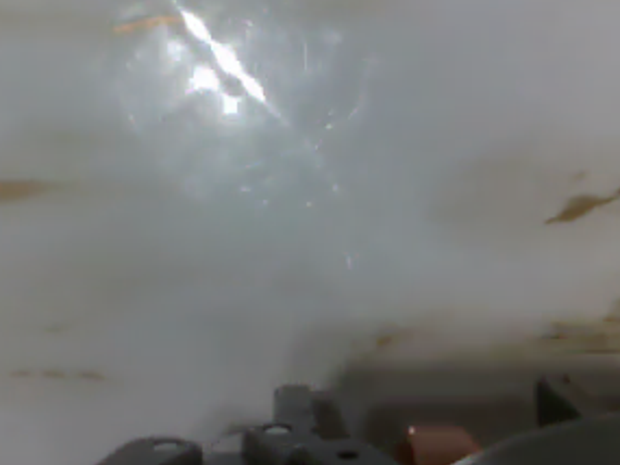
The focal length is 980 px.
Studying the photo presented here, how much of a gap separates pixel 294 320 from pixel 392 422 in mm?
44

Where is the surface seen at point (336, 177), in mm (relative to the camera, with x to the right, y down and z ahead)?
(8, -18, 310)

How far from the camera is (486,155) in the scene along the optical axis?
312 millimetres

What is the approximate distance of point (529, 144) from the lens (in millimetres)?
312

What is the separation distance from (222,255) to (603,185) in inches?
4.78

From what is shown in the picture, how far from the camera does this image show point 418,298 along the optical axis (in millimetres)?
312

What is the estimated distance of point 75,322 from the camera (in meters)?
0.307

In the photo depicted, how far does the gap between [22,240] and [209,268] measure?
60mm

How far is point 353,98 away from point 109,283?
96 millimetres

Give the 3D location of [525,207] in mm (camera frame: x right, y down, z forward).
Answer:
(67, -8, 313)

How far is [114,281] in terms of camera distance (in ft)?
1.010

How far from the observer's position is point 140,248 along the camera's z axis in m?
0.308

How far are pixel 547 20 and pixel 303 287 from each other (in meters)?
0.114

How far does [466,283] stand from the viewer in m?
0.312

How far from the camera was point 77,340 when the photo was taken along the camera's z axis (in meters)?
0.308

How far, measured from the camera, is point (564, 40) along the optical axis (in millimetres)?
312

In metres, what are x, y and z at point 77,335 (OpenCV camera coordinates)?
(-0.073, 0.032, 0.308)
